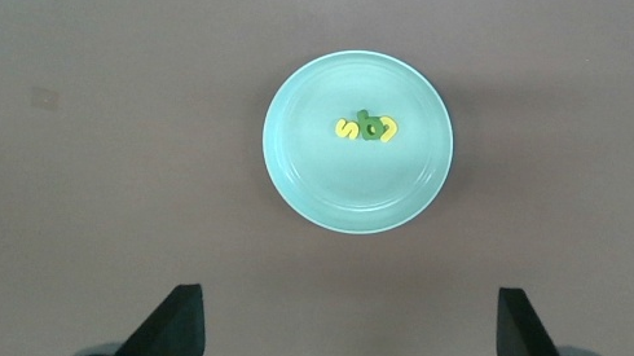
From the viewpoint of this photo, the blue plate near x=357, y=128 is 53.4 centimetres away.
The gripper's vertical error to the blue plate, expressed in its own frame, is 0.6 centimetres up.
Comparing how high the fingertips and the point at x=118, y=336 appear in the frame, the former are higher.
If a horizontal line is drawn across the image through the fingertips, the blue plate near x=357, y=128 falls above it.
